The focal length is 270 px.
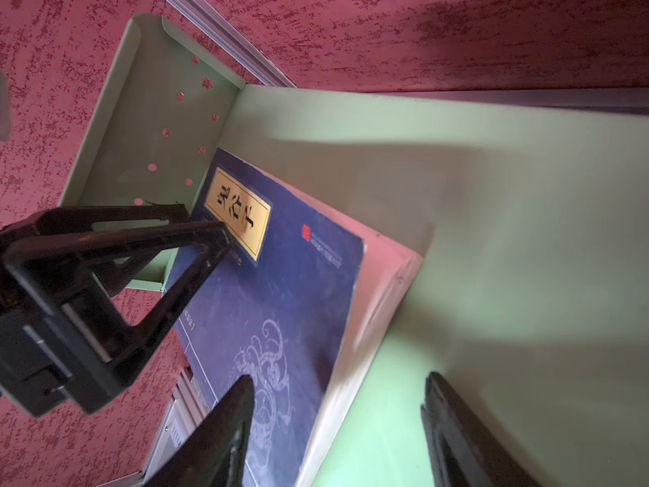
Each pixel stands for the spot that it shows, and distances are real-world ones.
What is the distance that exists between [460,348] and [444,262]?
30 mm

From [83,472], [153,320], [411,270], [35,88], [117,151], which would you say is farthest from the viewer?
[83,472]

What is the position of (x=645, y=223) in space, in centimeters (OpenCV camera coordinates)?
(9.0, -0.5, 7.2)

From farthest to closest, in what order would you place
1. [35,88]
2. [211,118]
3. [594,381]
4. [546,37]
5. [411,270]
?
[35,88], [546,37], [211,118], [411,270], [594,381]

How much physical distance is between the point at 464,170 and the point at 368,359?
82 millimetres

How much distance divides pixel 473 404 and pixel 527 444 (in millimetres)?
16

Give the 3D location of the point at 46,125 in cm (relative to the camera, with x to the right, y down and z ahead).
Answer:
(-44.3, -17.7, 45.0)

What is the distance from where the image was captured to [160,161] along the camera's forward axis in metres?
0.238

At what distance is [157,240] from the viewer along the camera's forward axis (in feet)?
0.432

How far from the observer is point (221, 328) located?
0.161 metres

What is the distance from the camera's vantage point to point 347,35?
0.420 m

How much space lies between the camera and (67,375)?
111mm

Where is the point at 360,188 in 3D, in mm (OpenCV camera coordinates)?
(19, -27, 140)

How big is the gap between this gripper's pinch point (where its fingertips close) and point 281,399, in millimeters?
31

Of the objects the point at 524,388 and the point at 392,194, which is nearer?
the point at 524,388

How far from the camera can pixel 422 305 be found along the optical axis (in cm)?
10.8

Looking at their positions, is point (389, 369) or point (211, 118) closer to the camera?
point (389, 369)

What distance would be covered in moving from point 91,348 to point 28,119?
535 mm

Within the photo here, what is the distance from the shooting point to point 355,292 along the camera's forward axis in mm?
97

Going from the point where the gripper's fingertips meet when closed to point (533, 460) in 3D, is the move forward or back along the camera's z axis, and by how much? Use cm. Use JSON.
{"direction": "back", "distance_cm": 1.7}

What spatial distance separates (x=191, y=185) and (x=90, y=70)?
396 millimetres

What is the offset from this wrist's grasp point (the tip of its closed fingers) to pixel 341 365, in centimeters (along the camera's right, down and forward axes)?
(0.2, -0.8, 0.3)

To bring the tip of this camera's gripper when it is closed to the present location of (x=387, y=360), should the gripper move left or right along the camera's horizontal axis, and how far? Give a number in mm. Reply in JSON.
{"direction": "right", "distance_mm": 22}

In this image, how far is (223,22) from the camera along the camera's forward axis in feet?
1.764

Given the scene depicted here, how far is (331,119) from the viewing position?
16.5 cm

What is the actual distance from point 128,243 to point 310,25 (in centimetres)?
46.4

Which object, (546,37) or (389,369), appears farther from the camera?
(546,37)
